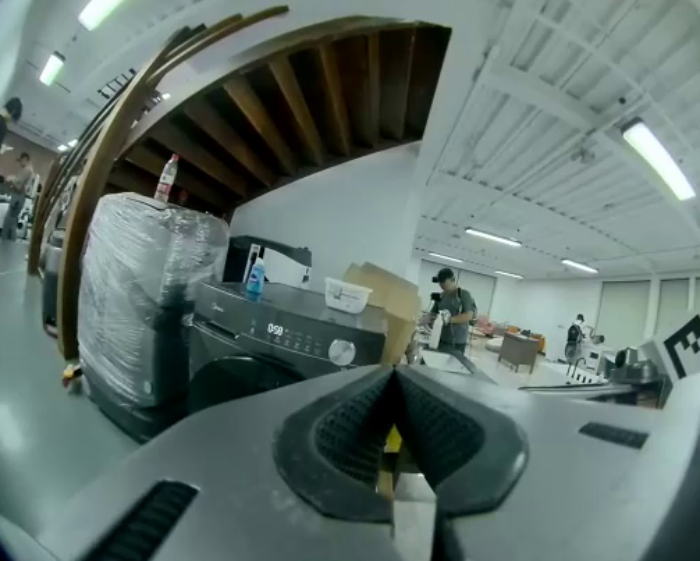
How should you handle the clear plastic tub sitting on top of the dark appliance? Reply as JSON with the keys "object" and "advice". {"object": "clear plastic tub", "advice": "Grip it gently by the sides so the thin plastic doesn't crush, and keep it level while lifting."}
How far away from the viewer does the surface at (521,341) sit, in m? 3.46
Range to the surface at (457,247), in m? 4.83
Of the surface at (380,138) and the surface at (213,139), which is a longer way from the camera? surface at (380,138)
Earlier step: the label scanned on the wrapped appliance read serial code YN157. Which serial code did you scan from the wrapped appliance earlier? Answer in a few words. YN157
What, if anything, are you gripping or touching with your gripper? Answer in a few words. Nothing that I can see
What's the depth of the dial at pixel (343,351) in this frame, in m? 0.51
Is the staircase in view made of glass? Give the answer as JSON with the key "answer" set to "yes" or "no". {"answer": "no"}
